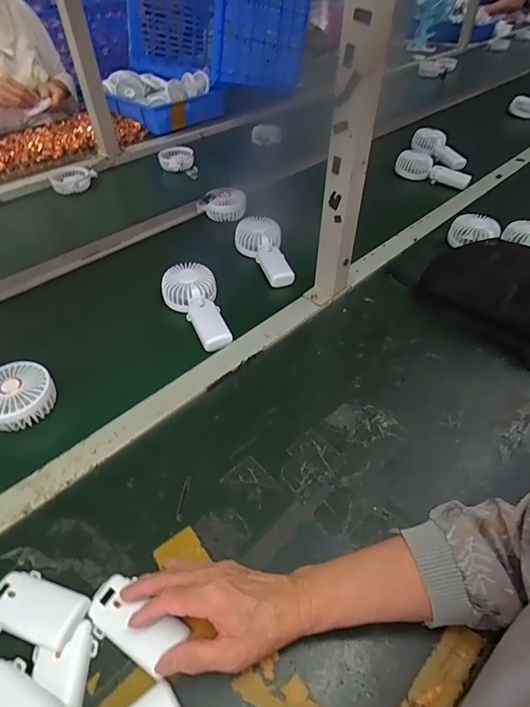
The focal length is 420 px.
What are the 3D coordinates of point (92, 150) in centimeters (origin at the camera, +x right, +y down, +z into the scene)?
(-46.4, -54.5, 112.9)

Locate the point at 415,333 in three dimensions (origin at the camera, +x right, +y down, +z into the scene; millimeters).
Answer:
(230, -30, 645)

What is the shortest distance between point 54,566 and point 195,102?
1.247 metres

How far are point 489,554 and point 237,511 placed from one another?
242 millimetres

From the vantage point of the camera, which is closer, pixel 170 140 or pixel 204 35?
pixel 170 140

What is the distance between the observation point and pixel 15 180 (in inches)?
39.55

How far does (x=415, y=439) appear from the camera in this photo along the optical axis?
51.5cm

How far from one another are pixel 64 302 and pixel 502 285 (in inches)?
28.76

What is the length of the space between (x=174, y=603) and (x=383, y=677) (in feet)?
0.610

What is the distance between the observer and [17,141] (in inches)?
44.06

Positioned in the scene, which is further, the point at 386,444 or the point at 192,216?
the point at 192,216

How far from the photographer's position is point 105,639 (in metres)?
0.371

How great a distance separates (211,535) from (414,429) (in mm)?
275

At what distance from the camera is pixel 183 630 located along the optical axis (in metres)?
0.367

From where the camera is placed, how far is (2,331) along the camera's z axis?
0.679m

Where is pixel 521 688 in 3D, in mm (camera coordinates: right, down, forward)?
(159, 206, 259)

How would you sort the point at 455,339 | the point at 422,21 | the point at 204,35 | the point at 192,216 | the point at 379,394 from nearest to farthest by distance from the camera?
1. the point at 379,394
2. the point at 455,339
3. the point at 192,216
4. the point at 204,35
5. the point at 422,21

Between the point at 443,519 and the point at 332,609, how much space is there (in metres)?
0.126

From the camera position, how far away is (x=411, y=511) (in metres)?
0.454

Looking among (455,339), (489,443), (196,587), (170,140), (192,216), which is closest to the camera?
(196,587)

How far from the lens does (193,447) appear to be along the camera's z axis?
1.663 ft

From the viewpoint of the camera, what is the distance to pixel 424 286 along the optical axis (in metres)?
0.697

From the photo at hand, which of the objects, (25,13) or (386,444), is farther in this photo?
(25,13)
